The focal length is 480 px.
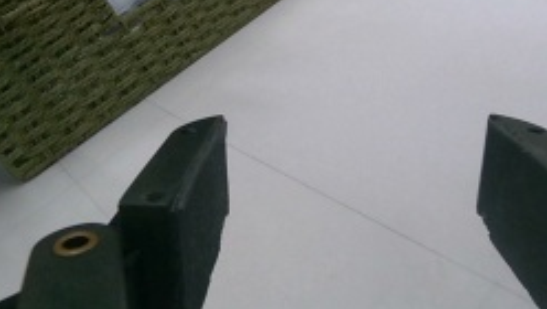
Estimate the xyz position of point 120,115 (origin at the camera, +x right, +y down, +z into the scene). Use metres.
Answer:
(-0.139, -0.036, 0.448)

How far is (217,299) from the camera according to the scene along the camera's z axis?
0.25 m

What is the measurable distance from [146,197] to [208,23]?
42.5cm

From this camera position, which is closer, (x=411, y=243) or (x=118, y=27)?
(x=411, y=243)

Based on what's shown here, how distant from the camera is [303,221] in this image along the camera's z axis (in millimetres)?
268

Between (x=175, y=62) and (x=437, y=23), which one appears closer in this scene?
(x=437, y=23)

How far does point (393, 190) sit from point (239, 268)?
0.304 ft

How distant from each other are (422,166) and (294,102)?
125 mm

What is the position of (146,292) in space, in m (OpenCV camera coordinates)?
(-0.019, 0.021, 0.076)

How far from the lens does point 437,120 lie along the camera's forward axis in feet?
0.93

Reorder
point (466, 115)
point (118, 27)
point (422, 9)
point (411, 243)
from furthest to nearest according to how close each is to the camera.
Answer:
1. point (118, 27)
2. point (422, 9)
3. point (466, 115)
4. point (411, 243)

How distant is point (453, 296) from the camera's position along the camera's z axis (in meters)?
0.20

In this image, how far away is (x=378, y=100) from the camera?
321mm

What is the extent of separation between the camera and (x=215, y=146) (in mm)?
94

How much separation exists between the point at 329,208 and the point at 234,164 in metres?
0.09

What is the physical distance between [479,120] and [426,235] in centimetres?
8.5

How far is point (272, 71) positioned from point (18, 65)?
201mm

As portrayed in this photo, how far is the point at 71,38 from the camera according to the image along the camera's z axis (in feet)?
1.33

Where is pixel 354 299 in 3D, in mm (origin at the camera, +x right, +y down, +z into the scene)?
(37, 66, 221)

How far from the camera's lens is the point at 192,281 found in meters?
0.08

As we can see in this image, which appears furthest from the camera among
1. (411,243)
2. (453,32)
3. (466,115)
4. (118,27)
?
(118,27)

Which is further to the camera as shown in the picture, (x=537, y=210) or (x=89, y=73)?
(x=89, y=73)

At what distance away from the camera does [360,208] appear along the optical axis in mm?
258
